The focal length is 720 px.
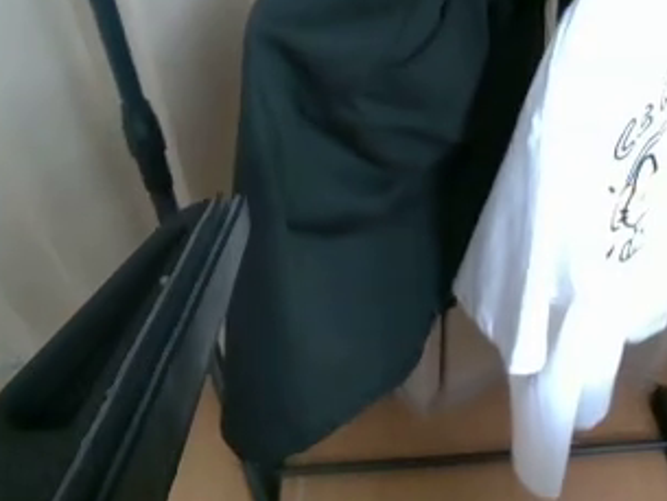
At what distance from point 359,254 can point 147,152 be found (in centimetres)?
26.7

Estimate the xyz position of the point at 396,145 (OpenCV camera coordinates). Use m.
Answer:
(0.045, -0.072, 0.484)

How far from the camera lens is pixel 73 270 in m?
1.214

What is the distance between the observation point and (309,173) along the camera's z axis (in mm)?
467

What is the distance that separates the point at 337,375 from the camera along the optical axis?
0.546 m

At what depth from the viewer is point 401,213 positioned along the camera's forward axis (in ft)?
1.737

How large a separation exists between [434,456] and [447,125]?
94.0 cm

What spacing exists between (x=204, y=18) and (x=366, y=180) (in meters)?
0.445

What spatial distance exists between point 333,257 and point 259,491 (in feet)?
2.940

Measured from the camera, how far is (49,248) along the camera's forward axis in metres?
1.181

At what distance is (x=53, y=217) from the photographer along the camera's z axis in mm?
1128

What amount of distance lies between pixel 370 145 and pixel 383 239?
0.276ft

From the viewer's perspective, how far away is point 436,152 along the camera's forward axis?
50.8cm

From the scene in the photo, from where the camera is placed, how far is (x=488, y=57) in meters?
0.504

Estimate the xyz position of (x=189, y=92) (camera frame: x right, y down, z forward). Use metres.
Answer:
(-0.173, -0.196, 0.917)

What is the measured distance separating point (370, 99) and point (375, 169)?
0.172 feet

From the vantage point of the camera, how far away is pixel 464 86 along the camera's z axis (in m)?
0.486

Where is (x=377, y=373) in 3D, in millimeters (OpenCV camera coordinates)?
(37, 98, 575)
